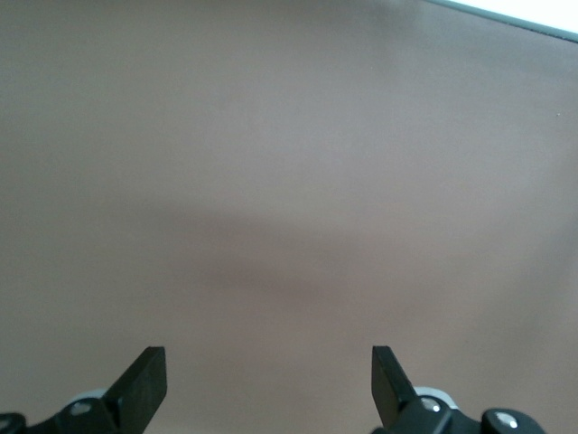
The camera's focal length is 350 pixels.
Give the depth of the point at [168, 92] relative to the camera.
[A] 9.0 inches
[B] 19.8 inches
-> B
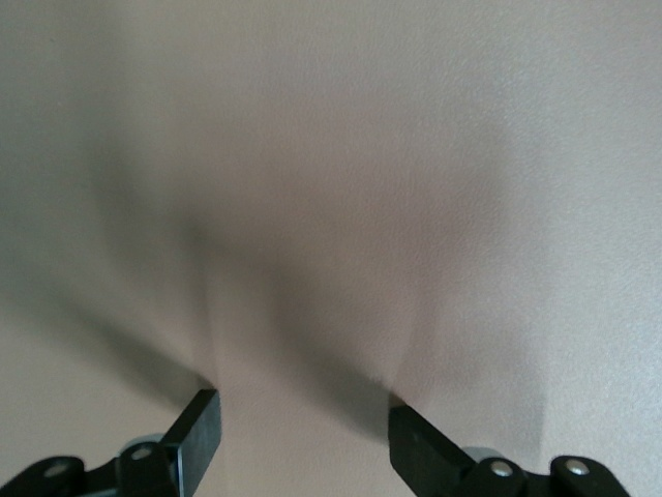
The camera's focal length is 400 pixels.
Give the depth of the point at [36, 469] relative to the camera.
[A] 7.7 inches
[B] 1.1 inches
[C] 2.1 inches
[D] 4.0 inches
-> D
